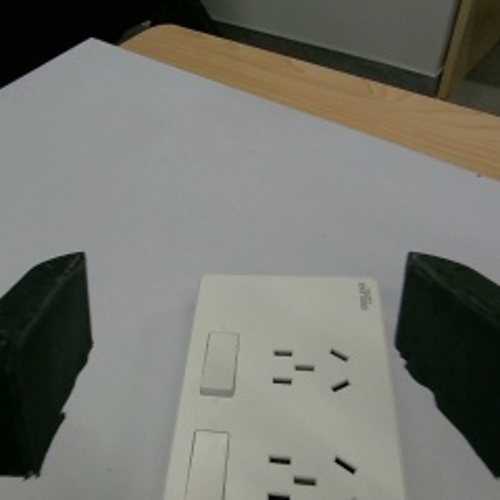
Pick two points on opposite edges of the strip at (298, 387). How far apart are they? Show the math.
Physical size ~ 8.4 cm
Endpoints: (182, 387), (390, 387)
Apparent size = 390 - 182 = 208 px
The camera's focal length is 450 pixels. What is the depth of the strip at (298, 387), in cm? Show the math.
Distance = focal length * physical size / apparent size = 450 * 8.4 / 208 = 18.2 cm
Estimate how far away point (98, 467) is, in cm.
19.7
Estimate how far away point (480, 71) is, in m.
1.424
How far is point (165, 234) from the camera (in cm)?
28.4
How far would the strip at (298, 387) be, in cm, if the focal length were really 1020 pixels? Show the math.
Distance = focal length * physical size / apparent size = 1020 * 8.4 / 208 = 41.2 cm
